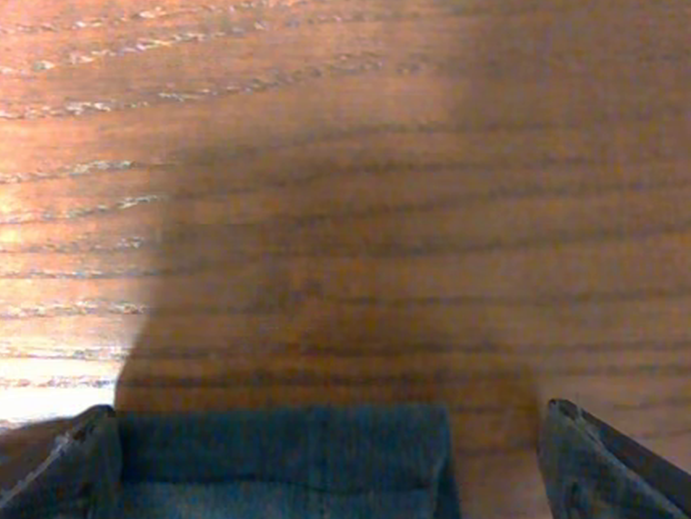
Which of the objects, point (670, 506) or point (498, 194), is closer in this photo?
point (670, 506)

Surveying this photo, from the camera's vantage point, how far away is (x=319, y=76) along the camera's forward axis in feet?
0.315

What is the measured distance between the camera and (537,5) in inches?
3.82

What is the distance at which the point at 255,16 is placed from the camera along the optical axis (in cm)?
9.5

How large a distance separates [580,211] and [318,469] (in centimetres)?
6.9

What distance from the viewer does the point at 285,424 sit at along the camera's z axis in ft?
0.322

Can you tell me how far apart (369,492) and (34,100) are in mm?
96

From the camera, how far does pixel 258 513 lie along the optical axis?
0.321 feet

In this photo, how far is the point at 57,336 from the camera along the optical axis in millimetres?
97

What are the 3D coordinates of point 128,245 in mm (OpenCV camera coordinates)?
(-41, -3, 96)

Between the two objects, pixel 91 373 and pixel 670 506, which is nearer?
pixel 670 506

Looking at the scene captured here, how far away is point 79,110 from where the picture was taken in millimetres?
95

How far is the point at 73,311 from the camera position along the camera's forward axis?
97 millimetres

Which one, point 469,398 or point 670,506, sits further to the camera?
point 469,398

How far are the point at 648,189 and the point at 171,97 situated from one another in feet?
0.298

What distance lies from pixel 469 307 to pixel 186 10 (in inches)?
3.00

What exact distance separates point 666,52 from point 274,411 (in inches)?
3.91

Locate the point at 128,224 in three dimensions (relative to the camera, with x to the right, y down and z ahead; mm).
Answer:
(-41, -6, 96)

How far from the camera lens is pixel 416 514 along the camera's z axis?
0.323 ft

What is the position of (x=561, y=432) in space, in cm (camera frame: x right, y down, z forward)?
(3.5, 2.8, 8.6)
